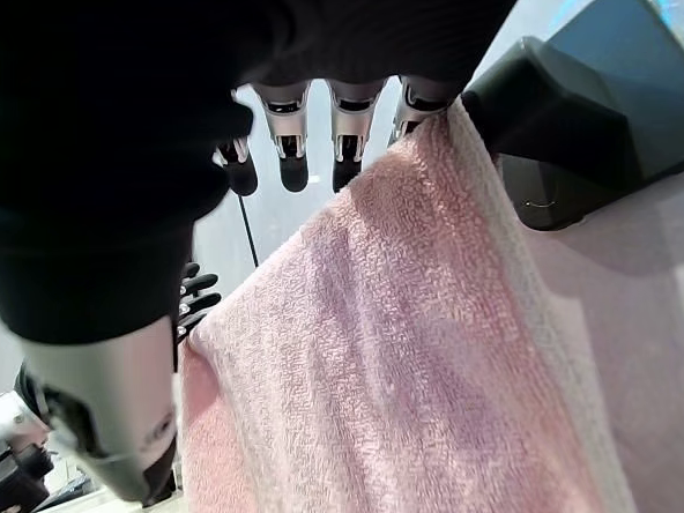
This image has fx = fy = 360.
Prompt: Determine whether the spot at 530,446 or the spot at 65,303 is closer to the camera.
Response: the spot at 65,303

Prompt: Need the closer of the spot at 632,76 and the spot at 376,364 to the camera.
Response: the spot at 376,364

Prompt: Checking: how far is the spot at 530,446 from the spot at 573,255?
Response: 0.10 metres

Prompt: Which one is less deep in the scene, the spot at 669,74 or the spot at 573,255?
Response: the spot at 669,74

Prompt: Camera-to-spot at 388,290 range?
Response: 0.11 metres

